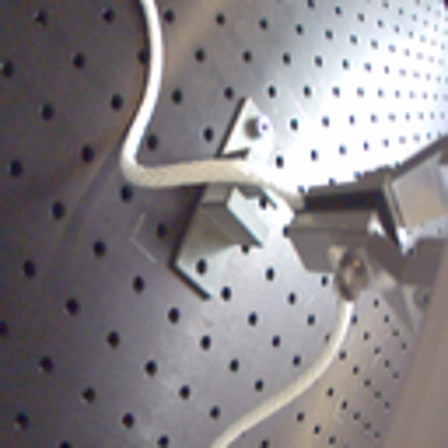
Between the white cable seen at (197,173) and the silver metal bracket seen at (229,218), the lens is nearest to the white cable.
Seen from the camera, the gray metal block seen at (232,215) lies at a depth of 181 mm.
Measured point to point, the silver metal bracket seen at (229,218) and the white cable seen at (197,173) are 52 mm apart.
